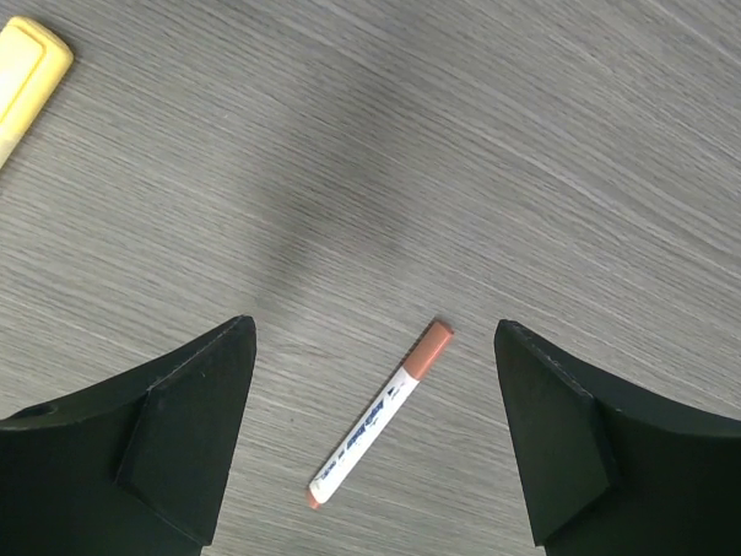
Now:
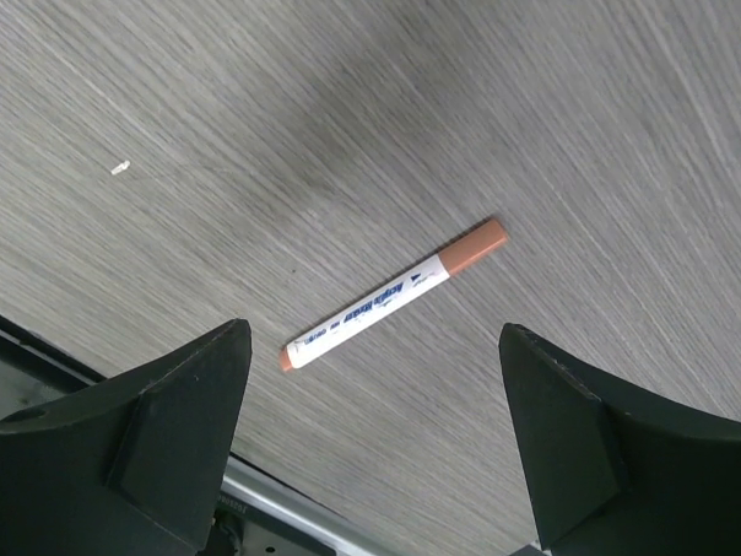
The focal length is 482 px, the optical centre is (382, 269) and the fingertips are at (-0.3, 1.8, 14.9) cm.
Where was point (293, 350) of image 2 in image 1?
[315, 488]
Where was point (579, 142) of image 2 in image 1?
[477, 238]
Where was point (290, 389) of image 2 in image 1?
[327, 523]
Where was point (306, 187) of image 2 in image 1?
[276, 351]
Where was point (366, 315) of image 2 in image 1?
[363, 437]
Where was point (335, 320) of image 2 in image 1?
[340, 450]
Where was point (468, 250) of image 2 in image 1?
[425, 354]
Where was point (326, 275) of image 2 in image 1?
[320, 414]
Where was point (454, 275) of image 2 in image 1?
[424, 377]
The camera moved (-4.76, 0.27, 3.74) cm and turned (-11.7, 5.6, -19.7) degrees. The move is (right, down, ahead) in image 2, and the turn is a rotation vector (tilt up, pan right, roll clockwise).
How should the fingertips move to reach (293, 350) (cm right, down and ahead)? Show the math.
Same point in image 1: (315, 488)
Lens distortion: small
Corrected for the turn = (315, 488) rotated by (11.7, -5.6, 19.7) degrees = (221, 342)
Shift in x = 221 - 293 = -72 px
Pixels from centre = 221 - 382 = -161 px
Depth = (focal length * move right - pixels from centre * move ahead) / shift = (482 * (-4.76) - (-161) * 3.74) / (-72) = (-2294.32 - (-602.14)) / (-72) = -1692.18 / (-72) = 23.5 cm
Right of the camera = (x - centre x) * depth / focal length = (293 - 382) * 23.5 / 482 = -4.3 cm
Down from the camera = (y - centre y) * depth / focal length = (350 - 269) * 23.5 / 482 = 3.9 cm
Offset = (right, down, depth) - fingertips = (-4.3, 3.9, 23.5) - (-0.3, 1.8, 14.9) = (-4.0, 2.1, 8.6) cm
If I closed now, would that point be between the fingertips? no
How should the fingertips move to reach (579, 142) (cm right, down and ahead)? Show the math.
Same point in image 1: (477, 238)
Lens distortion: small
Corrected for the turn = (477, 238) rotated by (11.7, -5.6, 19.7) degrees = (453, 166)
Shift in x = 453 - 579 = -126 px
Pixels from centre = 453 - 382 = 71 px
Depth = (focal length * move right - pixels from centre * move ahead) / shift = (482 * (-4.76) - 71 * 3.74) / (-126) = (-2294.32 - 265.54) / (-126) = -2559.86 / (-126) = 20.3 cm
Right of the camera = (x - centre x) * depth / focal length = (579 - 382) * 20.3 / 482 = 8.3 cm
Down from the camera = (y - centre y) * depth / focal length = (142 - 269) * 20.3 / 482 = -5.3 cm
Offset = (right, down, depth) - fingertips = (8.3, -5.3, 20.3) - (-0.3, 1.8, 14.9) = (8.6, -7.1, 5.4) cm
If I closed now, would that point be between the fingertips? no
